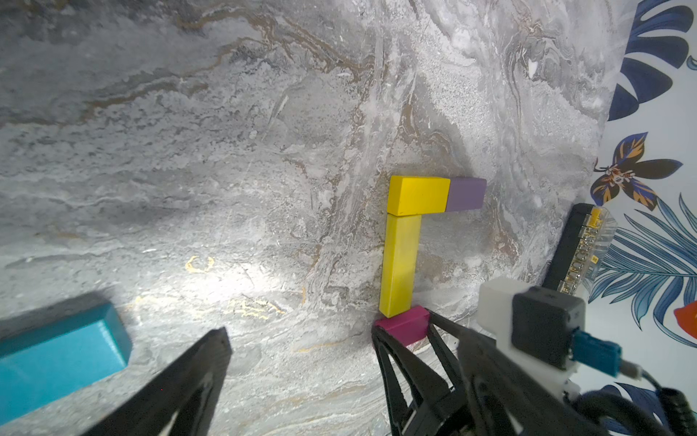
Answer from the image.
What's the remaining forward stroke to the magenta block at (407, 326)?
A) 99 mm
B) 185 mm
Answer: A) 99 mm
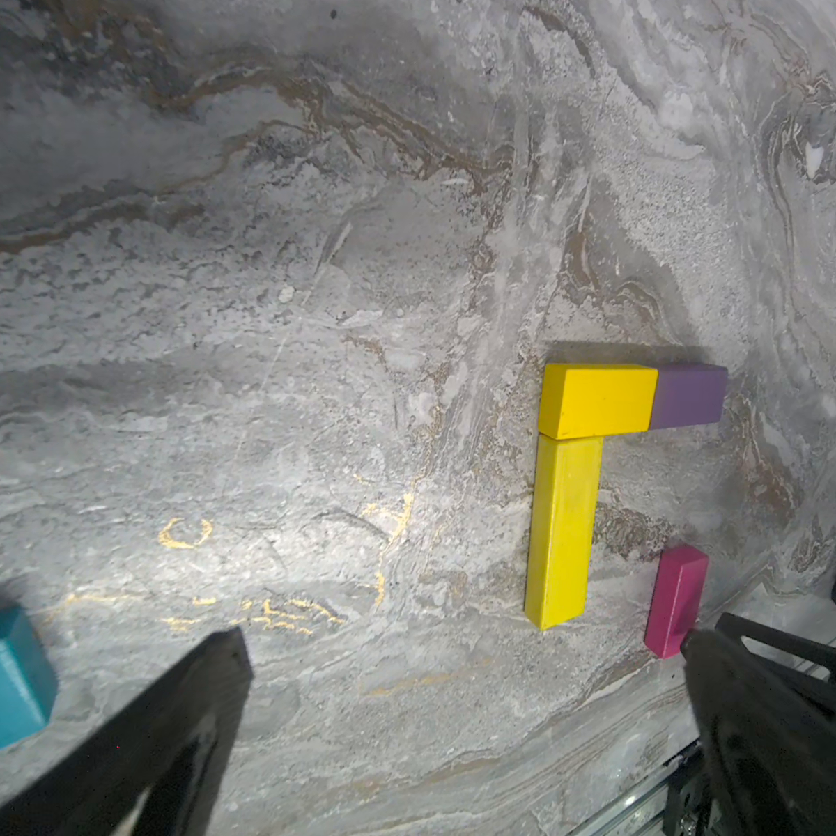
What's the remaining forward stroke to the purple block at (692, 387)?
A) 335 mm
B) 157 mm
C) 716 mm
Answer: B) 157 mm
